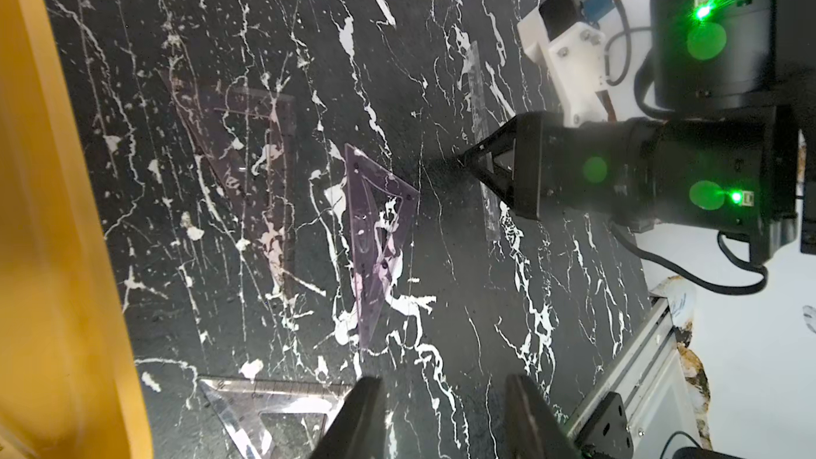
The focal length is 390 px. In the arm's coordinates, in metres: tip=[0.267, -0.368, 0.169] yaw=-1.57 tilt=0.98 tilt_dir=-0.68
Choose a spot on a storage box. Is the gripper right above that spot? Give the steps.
Storage box: at (72, 195)
Spot straight below the gripper: (243, 332)
Offset right in the picture: about -0.075 m
Offset up in the picture: about 0.050 m
Picture right, in the arm's axes = (cos(yaw), sin(yaw)) = (cos(-1.57), sin(-1.57)) = (0.001, -1.000)
Picture up, in the arm's axes = (-sin(yaw), cos(yaw)) = (1.000, 0.001)
Move = offset right * picture right + offset up * picture up = -0.075 * (0.001, -1.000) + 0.050 * (1.000, 0.001) = (0.050, 0.075) m
New position = tip + move = (0.267, -0.368) + (0.050, 0.075) = (0.317, -0.293) m
Distance to move = sqrt(0.050^2 + 0.075^2) = 0.090 m
Lined up (within 0.02 m)? 0.090 >= 0.02, so no
